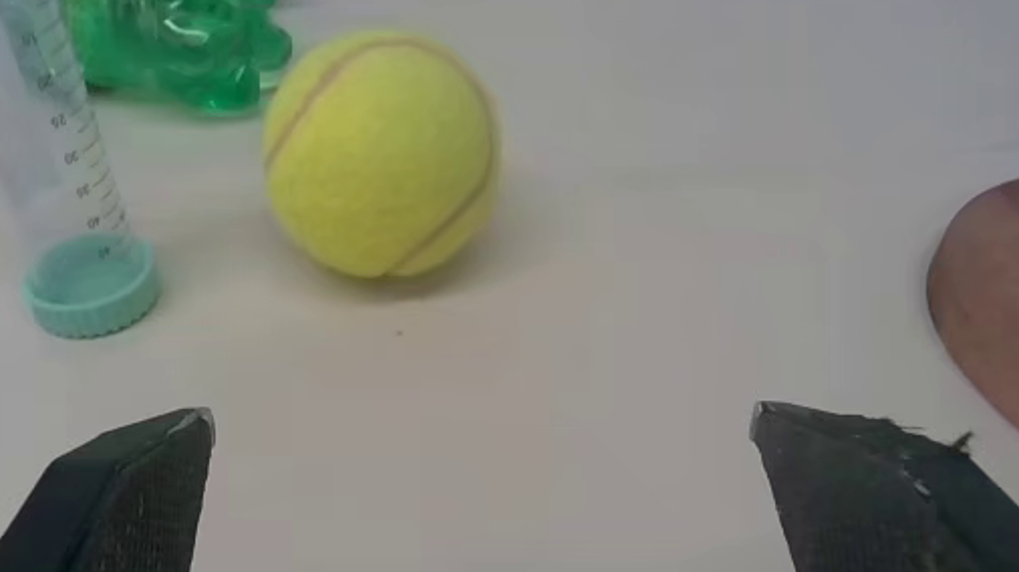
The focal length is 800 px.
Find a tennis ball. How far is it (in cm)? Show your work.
Position in the image: (383, 137)
Edges: (381, 33), (381, 276)
Apparent size = 276 − 33 = 243 px
Actual size ≈ 6.1 cm
Depth = focal length × actual size ÷ apparent size = 800 × 6.1 ÷ 243 = 20.1 cm
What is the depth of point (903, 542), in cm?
7.2
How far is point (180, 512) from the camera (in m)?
0.091
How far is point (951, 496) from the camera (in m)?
0.069
